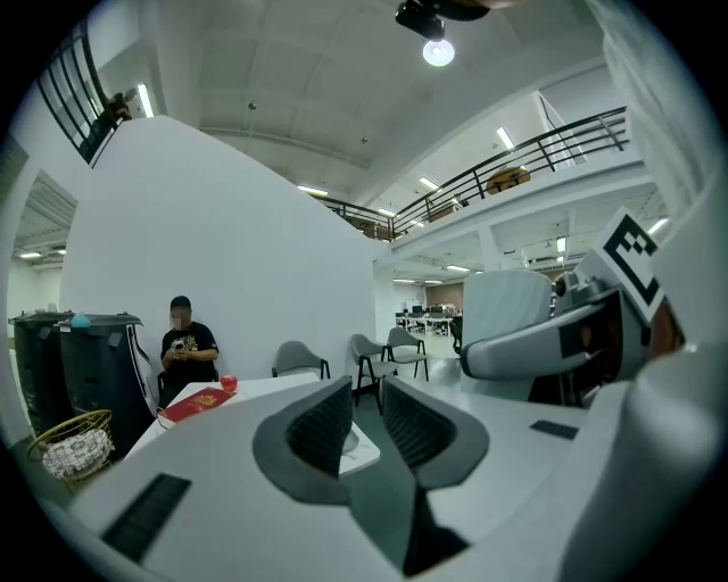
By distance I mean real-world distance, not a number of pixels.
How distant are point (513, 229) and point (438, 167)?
4.124 metres

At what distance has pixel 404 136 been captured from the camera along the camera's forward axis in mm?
3813

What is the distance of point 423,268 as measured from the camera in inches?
217.06

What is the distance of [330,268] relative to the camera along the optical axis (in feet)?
6.259

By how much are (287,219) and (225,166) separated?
3.235 ft

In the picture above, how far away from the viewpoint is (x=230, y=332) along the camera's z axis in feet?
4.312

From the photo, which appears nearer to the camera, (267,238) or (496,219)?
(267,238)

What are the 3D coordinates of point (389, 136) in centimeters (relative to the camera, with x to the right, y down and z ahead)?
(77.9, -462.8, 402.8)

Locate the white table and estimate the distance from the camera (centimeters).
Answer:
(246, 391), 64.4 centimeters

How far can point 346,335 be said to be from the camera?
1.936m

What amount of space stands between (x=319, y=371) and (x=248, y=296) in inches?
40.86

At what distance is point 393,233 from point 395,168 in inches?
86.16

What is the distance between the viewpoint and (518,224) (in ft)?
7.127

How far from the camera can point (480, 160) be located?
419.3 cm

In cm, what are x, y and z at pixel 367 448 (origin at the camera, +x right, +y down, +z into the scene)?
(1.3, 42.2, 37.0)

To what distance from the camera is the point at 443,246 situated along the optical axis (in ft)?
12.016

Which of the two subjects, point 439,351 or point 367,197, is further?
point 367,197

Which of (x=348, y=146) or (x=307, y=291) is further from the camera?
(x=348, y=146)
